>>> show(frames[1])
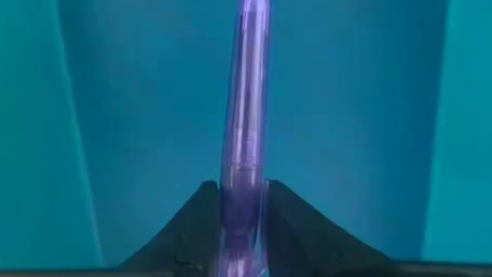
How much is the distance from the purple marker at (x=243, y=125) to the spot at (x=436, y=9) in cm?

11.7

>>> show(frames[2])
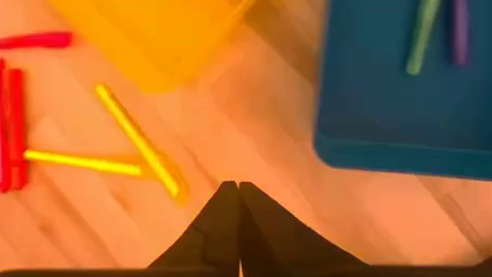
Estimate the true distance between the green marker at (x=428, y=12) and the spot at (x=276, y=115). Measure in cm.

14.0

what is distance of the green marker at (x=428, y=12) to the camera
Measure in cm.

28.1

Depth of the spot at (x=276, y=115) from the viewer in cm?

31.2

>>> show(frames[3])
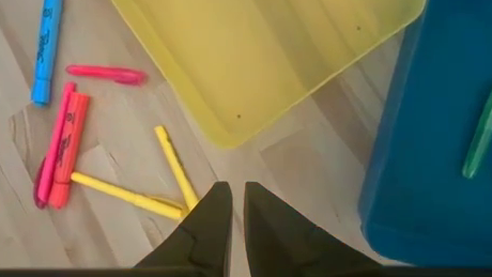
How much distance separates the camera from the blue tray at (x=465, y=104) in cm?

31.2

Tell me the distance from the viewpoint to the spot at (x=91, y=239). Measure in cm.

34.4

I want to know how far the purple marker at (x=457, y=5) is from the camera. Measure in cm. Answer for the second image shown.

28.3

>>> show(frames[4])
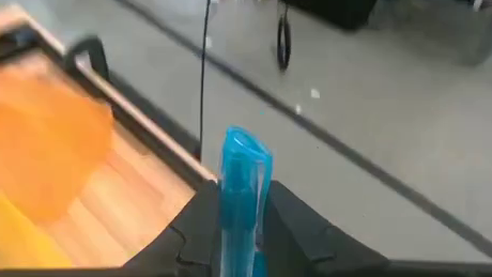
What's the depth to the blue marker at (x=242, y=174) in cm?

9.8

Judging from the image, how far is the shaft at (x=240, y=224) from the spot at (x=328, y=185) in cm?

160.0

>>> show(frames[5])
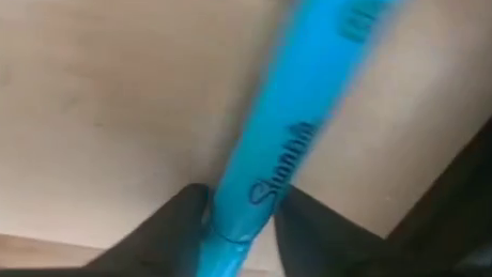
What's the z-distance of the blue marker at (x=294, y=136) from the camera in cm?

8.5

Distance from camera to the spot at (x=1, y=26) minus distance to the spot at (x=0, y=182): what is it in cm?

-2.3

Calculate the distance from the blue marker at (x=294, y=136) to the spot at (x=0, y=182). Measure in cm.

8.6

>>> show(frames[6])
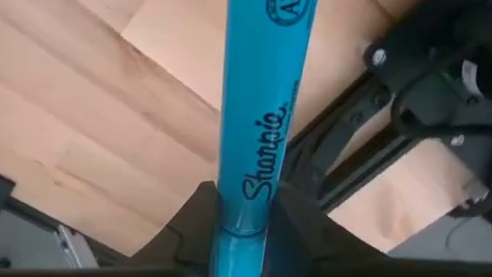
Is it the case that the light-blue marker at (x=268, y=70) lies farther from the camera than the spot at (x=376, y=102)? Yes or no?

No.

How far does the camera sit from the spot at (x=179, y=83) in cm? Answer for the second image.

31.0

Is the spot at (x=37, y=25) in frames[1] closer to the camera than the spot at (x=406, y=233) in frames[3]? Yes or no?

Yes.

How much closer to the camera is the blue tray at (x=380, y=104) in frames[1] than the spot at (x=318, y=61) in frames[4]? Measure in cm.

206.5

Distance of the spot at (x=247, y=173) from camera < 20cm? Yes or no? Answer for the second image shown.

No.

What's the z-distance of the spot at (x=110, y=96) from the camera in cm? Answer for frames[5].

8.6

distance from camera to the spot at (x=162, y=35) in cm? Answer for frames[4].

211.4

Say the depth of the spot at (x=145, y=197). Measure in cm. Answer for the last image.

32.7

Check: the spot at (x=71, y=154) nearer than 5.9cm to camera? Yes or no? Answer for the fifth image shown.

No.

